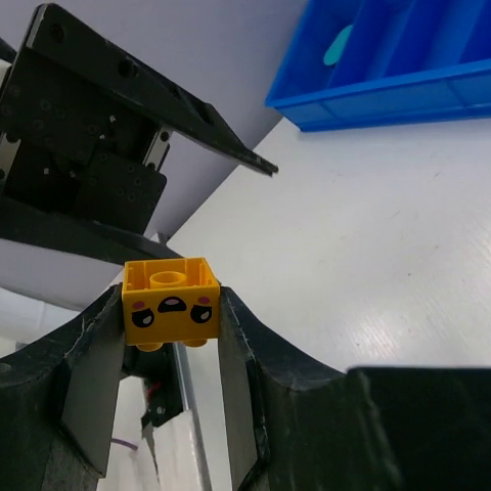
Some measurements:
Q1. Suppose a robot must pull the blue bin near (420, 60), not push it, so it lines up with the image centre. Which side of the blue bin near (420, 60) should the gripper hold, left or right?
A1. left

Q2. In a list sorted by increasing x-coordinate, would an object exactly at the image centre come before or after the yellow face brick near (171, 296)?
A2. after

Q3. Hooking the yellow face brick near (171, 296) and towing it rightward across the picture would take it which way, away from the centre or toward the centre?
A3. toward the centre

